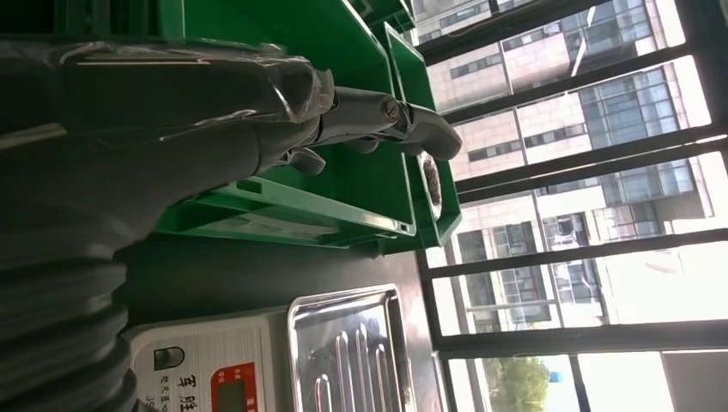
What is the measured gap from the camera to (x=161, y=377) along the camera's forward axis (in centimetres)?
19.9

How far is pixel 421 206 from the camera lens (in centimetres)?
50.9
